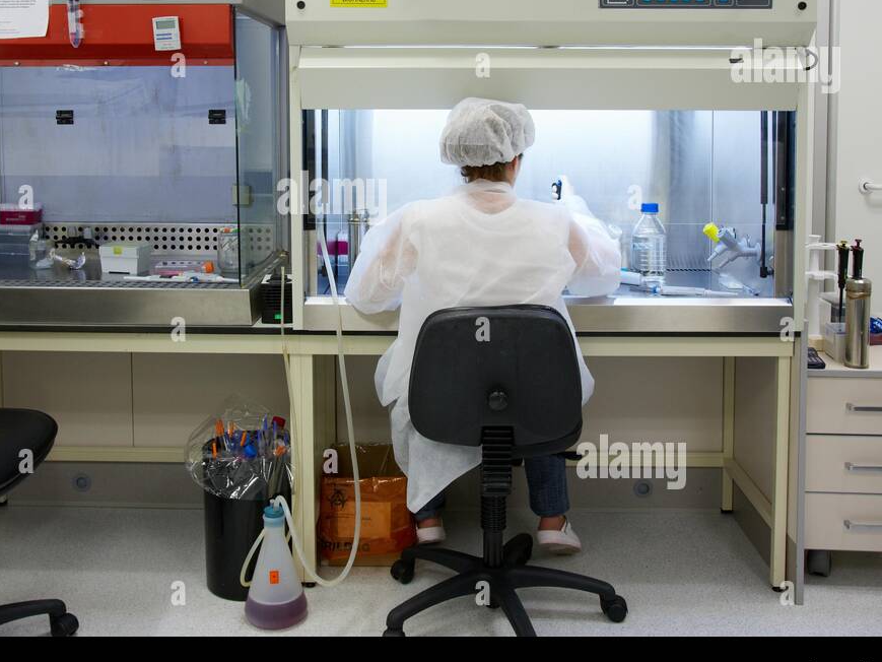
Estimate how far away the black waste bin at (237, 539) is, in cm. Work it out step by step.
Edges: (236, 499), (226, 600)
Physical size ~ 25.3 cm
Size in pixels = sqrt((236 - 226)**2 + (600 - 499)**2) = 101 px
Focal length ~ 950 px
Distance = focal length * physical size / size in pixels = 950 * 25.3 / 101 = 238.0 cm
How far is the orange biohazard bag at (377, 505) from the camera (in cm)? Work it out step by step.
Edges: (365, 444), (365, 565)
Physical size ~ 32.4 cm
Size in pixels = 565 - 444 = 121 px
Distance = focal length * physical size / size in pixels = 950 * 32.4 / 121 = 254.4 cm
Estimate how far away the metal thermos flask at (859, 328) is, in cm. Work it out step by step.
Edges: (858, 278), (856, 368)
Physical size ~ 22.7 cm
Size in pixels = sqrt((858 - 856)**2 + (368 - 278)**2) = 90 px
Distance = focal length * physical size / size in pixels = 950 * 22.7 / 90 = 239.6 cm
